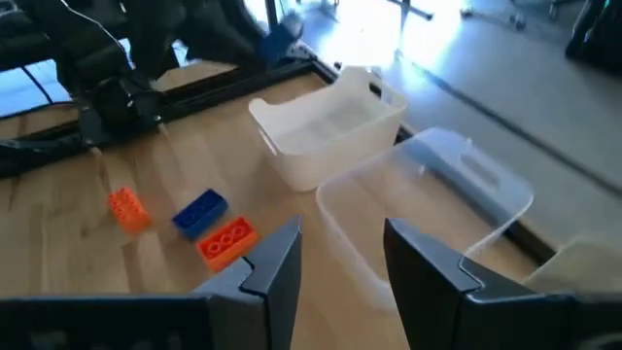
1. The point at (105, 266) and the point at (122, 228): distance? [centimeters]
5.3 centimetres
2. Looking at this photo, is the point at (423, 266) or the point at (105, 266) farther from where the picture was taken?
the point at (105, 266)
3. Check the photo: how much farther is the point at (342, 30) than the point at (122, 228)? [centimeters]
233.7 centimetres
4. Which is the far one, the point at (44, 243) or the point at (565, 180)?
the point at (565, 180)
5. Can you tell how far the point at (26, 236) is from the camera? [centimeters]
40.5 centimetres
